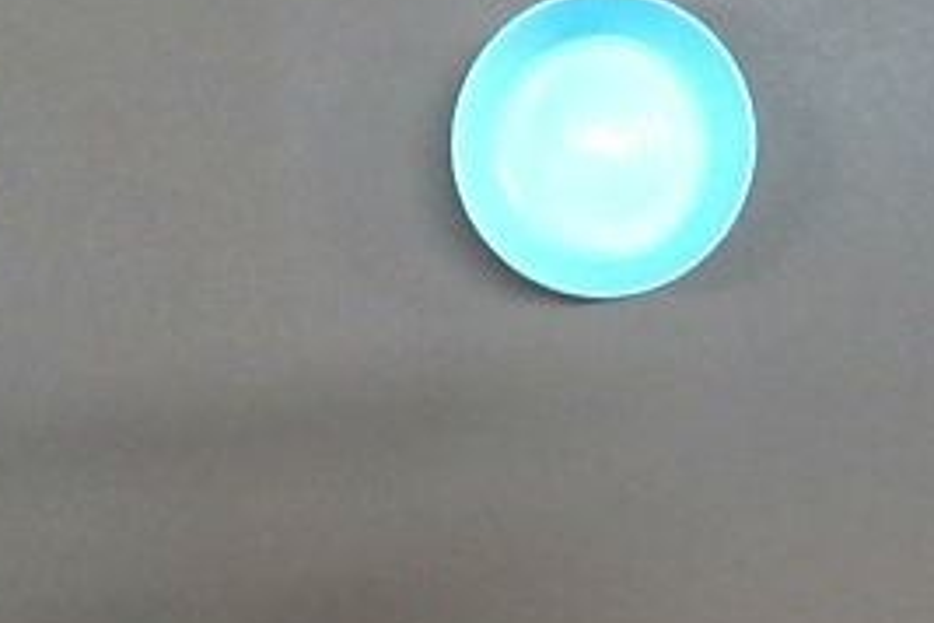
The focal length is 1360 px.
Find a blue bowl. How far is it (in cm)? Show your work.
Position in the image: (603, 117)
Edge pixels: (453, 143), (753, 143)
Span in the image = 753 - 453 = 300 px
True span ≈ 12.3 cm
Depth = focal length · true span / span in the image = 1360 · 12.3 / 300 = 55.8 cm
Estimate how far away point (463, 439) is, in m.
0.599
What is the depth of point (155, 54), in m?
0.575
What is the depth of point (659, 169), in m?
0.573
